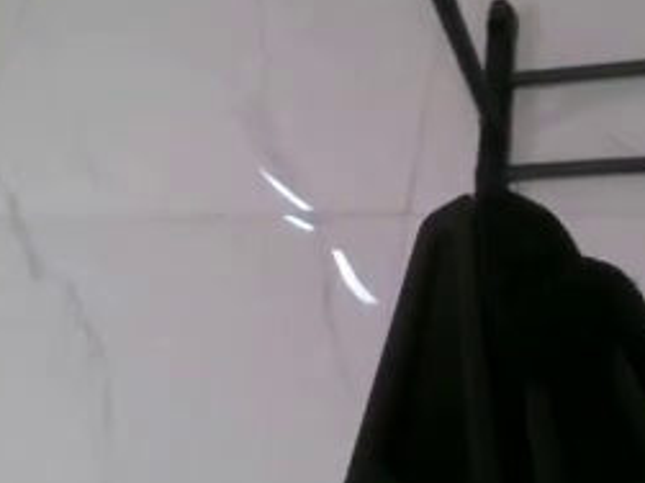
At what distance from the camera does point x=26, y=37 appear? 1.522m
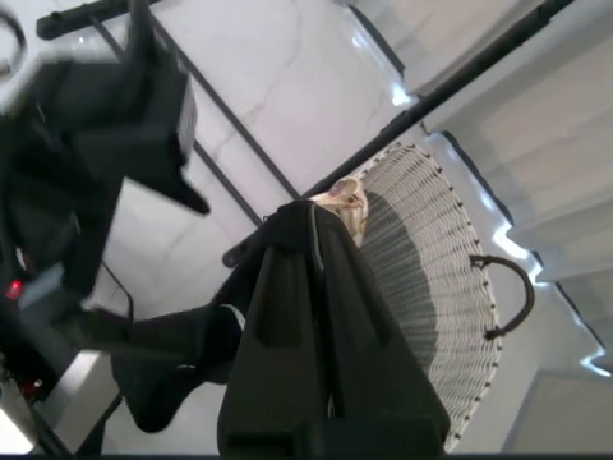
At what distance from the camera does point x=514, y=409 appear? 1.337m
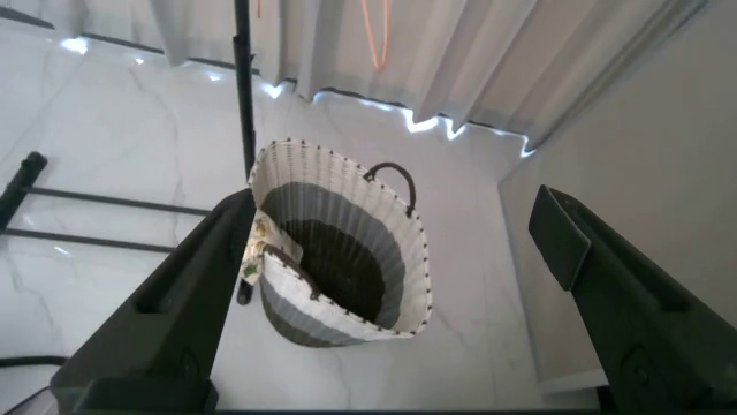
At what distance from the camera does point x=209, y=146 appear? 1.365m
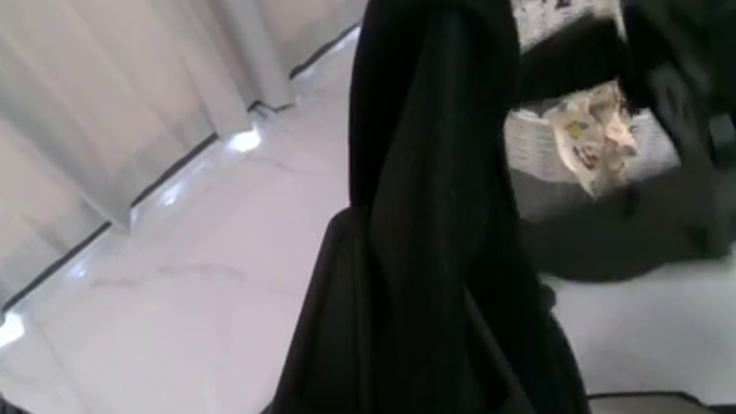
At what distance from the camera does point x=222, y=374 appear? 1.225m
